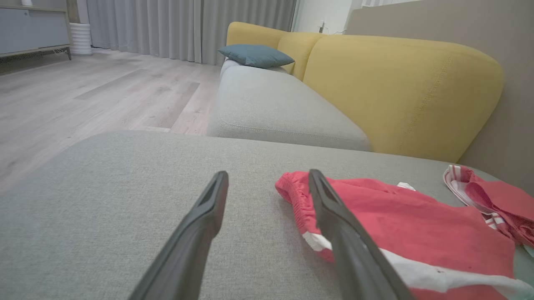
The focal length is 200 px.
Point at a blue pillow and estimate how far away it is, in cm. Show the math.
Location: (253, 55)
Edges: (218, 49), (294, 61)
Size in pixels = sqrt((294 - 218)^2 + (61 - 49)^2) = 77 px
True size: about 65.8 cm
Distance from the camera = focal length * true size / size in pixels = 200 * 65.8 / 77 = 170.9 cm
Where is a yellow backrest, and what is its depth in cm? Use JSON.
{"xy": [414, 88], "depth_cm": 62.1}
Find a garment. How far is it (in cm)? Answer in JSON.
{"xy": [432, 236], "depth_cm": 22.7}
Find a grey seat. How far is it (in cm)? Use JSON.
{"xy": [95, 209], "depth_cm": 22.9}
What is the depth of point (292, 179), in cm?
24.6
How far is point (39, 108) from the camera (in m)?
1.15
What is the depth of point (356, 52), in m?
0.95
